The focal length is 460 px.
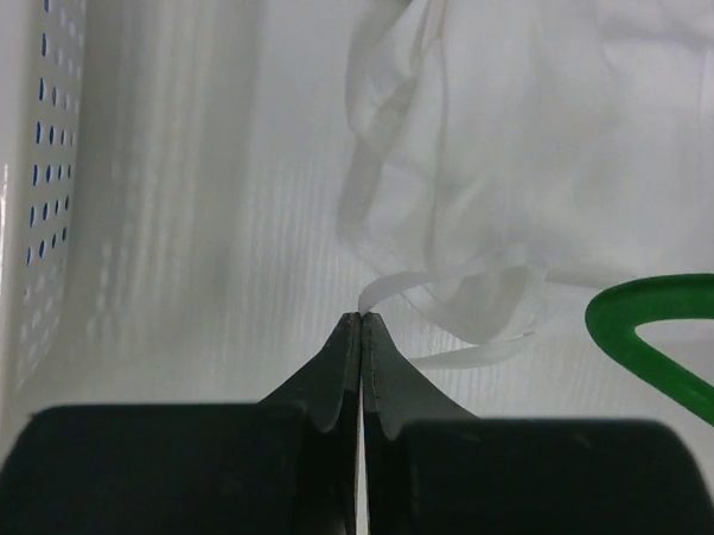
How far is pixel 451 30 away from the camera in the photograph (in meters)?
0.157

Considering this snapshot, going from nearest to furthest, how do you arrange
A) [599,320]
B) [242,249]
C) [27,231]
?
1. [27,231]
2. [599,320]
3. [242,249]

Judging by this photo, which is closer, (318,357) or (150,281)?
(318,357)

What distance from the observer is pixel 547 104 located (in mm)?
175

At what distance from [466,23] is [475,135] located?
38 millimetres

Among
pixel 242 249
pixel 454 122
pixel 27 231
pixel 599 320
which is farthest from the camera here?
pixel 242 249

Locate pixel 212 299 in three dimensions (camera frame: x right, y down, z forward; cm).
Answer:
(-6.0, 1.3, 19.1)

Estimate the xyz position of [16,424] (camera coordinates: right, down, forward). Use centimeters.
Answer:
(-13.8, 6.3, 18.6)

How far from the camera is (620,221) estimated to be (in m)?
0.211

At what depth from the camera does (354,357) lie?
105mm

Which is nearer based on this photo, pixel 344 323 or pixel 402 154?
pixel 344 323

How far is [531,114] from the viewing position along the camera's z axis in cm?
17.6

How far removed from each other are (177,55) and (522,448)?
19.0cm

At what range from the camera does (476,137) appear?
0.173 m

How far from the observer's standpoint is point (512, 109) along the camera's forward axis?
172 millimetres

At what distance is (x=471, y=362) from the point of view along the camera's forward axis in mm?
211

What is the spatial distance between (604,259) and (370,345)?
14.9 centimetres

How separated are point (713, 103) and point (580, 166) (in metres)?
0.058

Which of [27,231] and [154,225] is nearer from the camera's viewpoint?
[27,231]

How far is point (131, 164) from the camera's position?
0.179 m

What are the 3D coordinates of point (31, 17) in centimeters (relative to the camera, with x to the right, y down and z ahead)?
(-6.6, -5.1, 9.4)

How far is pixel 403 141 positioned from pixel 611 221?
109 mm

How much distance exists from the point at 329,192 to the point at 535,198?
0.290 feet
